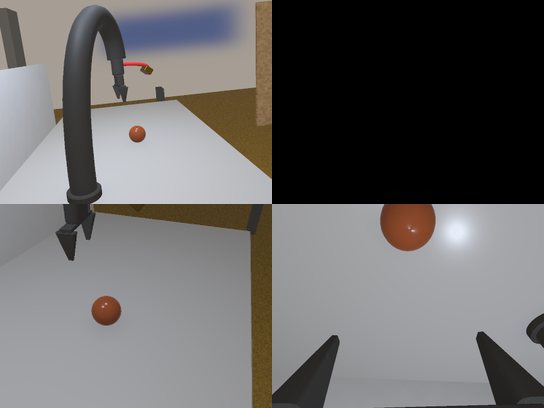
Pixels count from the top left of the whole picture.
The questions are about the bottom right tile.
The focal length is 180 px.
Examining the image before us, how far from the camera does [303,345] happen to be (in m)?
0.391

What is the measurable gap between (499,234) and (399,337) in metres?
0.268

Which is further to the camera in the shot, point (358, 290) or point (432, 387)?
point (432, 387)

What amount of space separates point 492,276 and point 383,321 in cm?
21.9

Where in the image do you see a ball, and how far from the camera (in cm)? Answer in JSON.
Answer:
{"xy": [407, 224], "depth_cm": 18.7}

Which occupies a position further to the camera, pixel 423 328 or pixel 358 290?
pixel 423 328

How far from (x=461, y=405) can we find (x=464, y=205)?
0.572 metres

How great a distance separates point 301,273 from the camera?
0.286 meters

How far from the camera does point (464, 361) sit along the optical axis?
18.49 inches

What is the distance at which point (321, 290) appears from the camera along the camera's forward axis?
307 mm

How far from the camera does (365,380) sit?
0.578 metres

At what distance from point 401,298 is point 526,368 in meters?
0.439

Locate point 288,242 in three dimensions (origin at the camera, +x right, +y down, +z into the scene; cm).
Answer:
(-17.1, -9.0, 25.4)

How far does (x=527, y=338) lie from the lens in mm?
425

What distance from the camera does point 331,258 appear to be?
273 millimetres

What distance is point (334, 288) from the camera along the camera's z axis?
0.307m

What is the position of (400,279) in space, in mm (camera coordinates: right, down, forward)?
(-13, -45, 304)

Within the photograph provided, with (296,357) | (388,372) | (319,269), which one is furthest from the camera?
(388,372)
